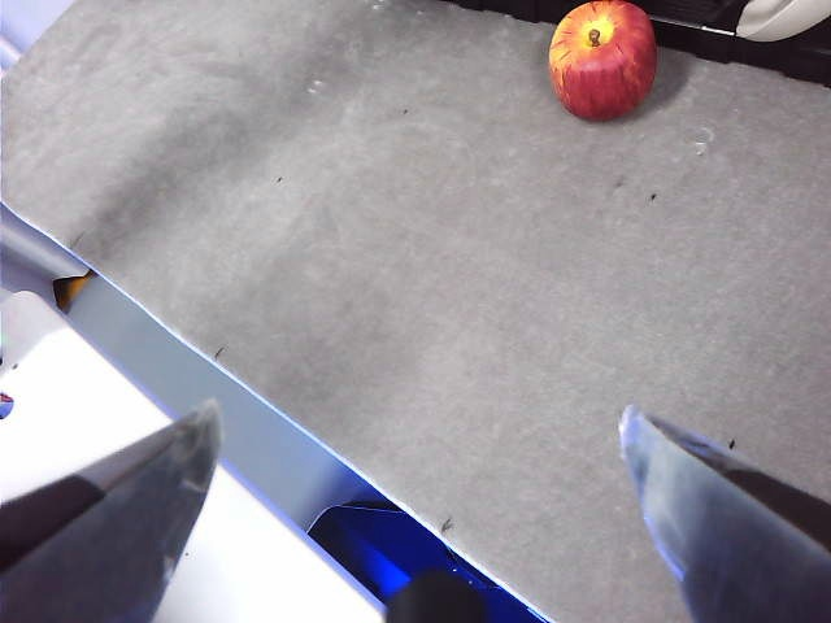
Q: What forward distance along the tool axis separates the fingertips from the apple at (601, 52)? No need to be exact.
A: approx. 0.29 meters
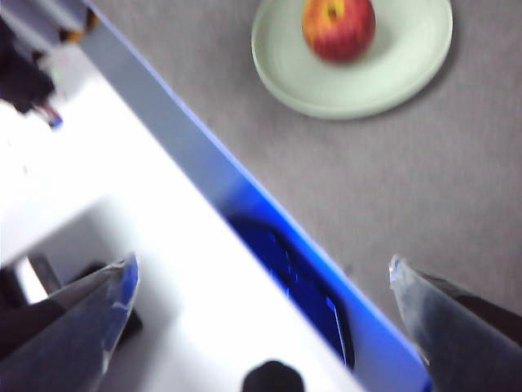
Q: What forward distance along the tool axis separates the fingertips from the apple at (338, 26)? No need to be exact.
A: approx. 0.26 meters
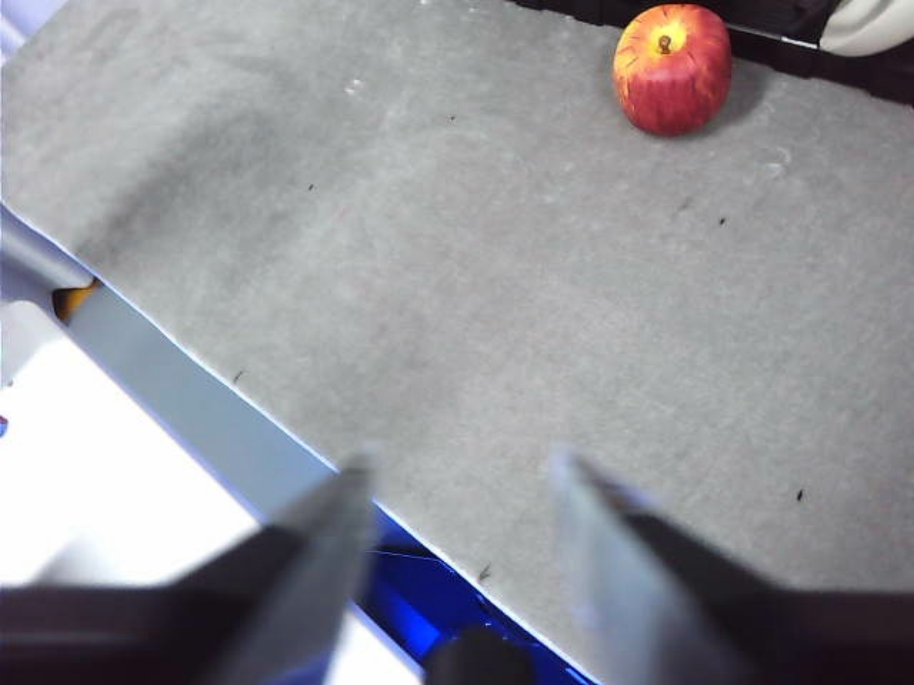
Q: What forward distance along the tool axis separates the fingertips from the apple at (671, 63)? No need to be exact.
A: approx. 0.29 meters
